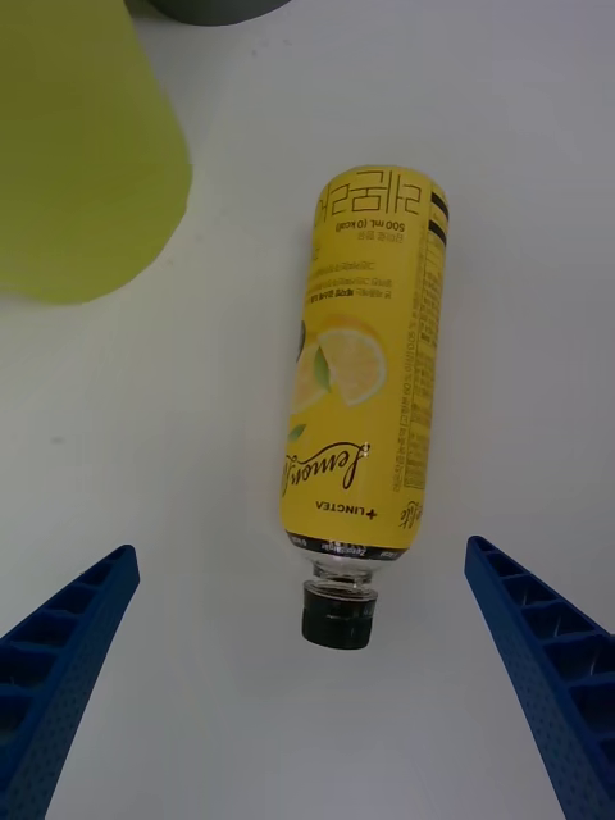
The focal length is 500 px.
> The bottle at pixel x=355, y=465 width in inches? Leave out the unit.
2.4
